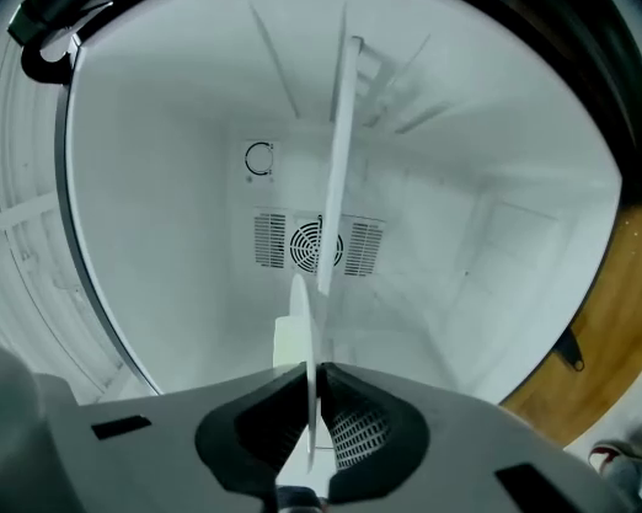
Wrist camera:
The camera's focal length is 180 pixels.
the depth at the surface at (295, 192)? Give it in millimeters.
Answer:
292 mm
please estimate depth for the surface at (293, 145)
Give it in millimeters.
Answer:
269 mm
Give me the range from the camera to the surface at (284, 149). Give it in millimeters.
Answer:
271 mm
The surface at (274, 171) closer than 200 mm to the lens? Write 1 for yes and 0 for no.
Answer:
0
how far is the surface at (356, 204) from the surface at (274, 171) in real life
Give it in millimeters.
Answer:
140 mm
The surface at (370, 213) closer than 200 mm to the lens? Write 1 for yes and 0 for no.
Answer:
0
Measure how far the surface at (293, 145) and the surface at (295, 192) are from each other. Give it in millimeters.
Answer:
74 mm
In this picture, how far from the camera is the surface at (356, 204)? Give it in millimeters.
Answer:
292 mm
